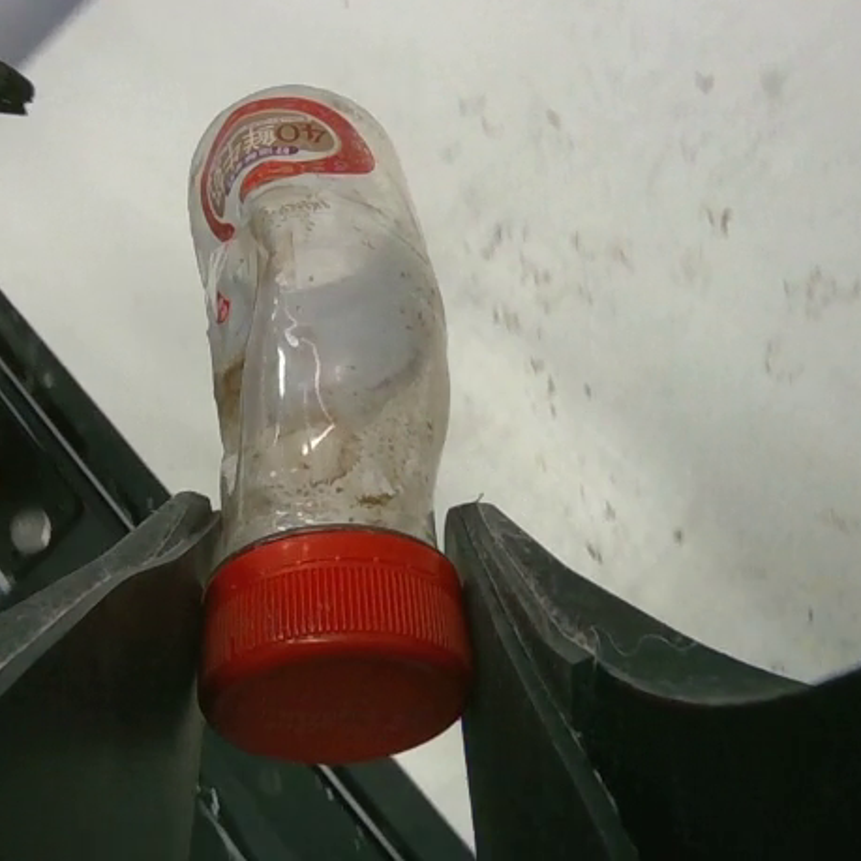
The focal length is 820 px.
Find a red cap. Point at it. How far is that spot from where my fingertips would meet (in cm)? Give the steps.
Where the fingertips would meet: pixel (334, 509), depth: about 14.9 cm
Red cap: pixel (336, 655), depth: about 10.5 cm
Forward = object depth - fingertip depth = 10.5 - 14.9 = -4.4 cm
Right of the fingertips: about 0.1 cm
Down from the fingertips: about 1.4 cm
Distance = sqrt(forward^2 + right^2 + down^2) = sqrt((-4.4)^2 + 0.1^2 + 1.4^2) = 4.6 cm
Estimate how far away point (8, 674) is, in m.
0.07
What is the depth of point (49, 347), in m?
0.59
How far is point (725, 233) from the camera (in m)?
0.47
